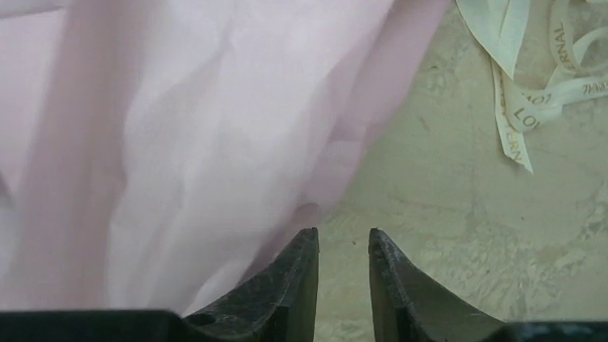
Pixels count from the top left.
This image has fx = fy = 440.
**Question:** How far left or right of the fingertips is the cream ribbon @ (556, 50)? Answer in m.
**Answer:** Right 0.203 m

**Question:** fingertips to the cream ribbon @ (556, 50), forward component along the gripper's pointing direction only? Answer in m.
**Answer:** Around 0.298 m

